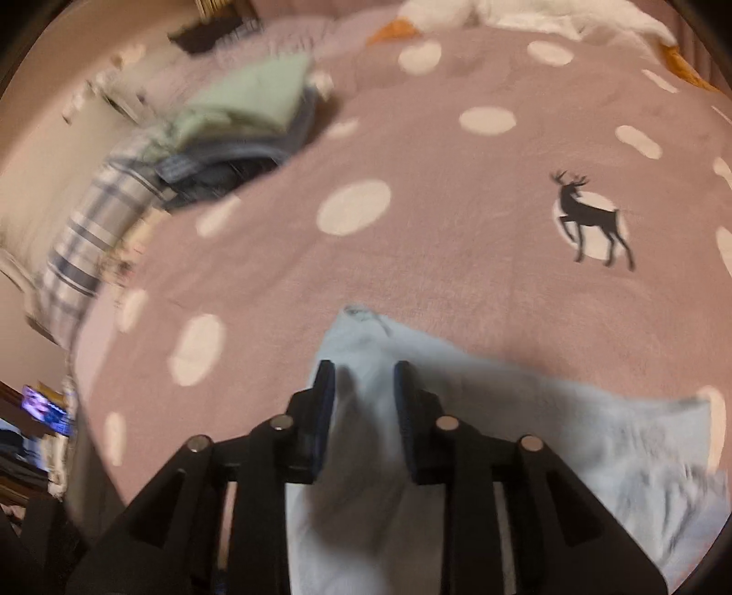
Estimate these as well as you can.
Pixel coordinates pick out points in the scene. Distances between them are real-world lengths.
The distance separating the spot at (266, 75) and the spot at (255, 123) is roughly 9.4 centimetres.
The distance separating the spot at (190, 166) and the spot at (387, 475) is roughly 42.1 centimetres.
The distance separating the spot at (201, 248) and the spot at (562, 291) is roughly 36.3 centimetres.
